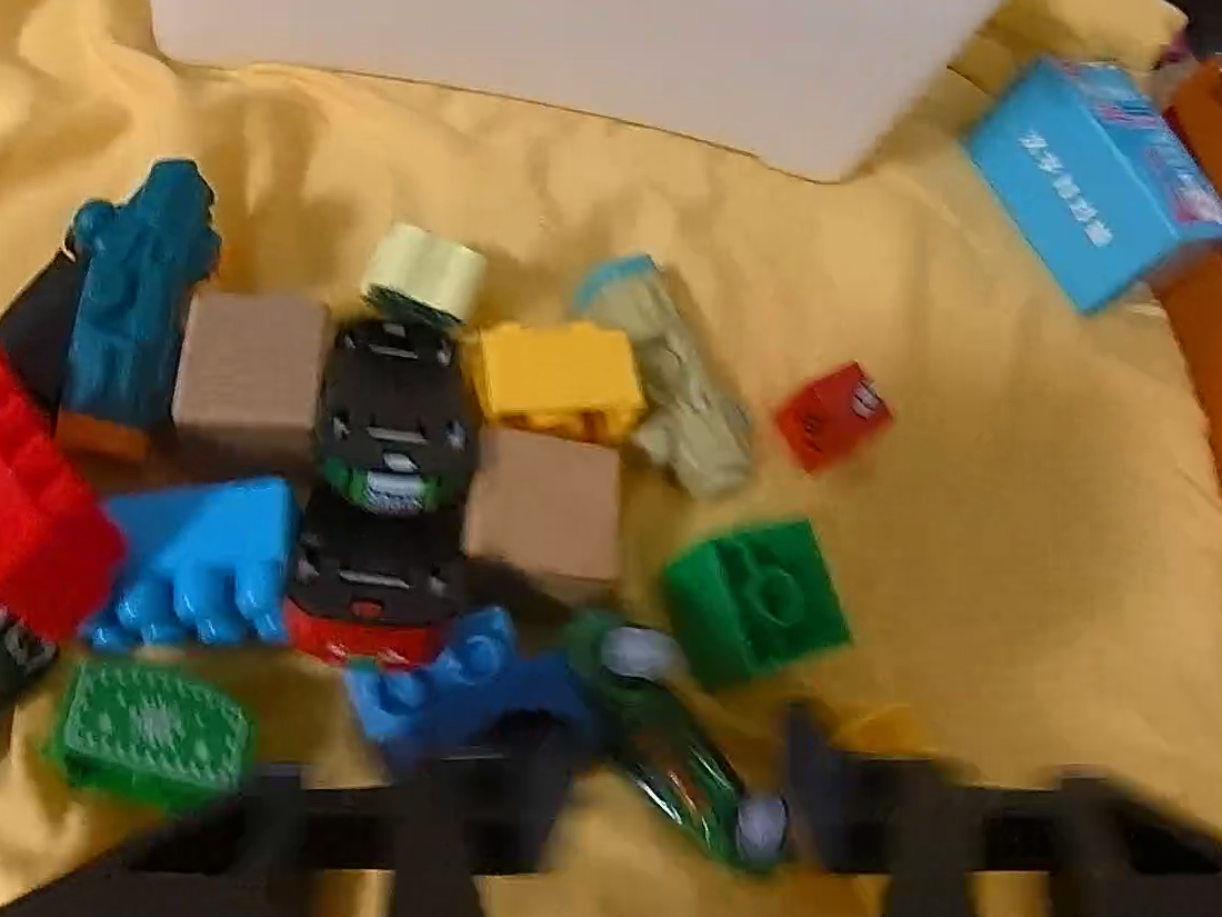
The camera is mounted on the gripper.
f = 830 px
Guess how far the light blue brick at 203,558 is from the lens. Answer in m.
0.128 m from the camera.
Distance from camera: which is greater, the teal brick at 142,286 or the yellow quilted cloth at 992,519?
Probably the yellow quilted cloth.
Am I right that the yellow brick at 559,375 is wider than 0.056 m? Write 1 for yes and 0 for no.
0
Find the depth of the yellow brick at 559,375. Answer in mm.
Around 166 mm.
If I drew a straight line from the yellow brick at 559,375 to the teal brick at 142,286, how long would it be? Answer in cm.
9.0 cm
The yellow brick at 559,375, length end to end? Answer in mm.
Roughly 36 mm at its longest.
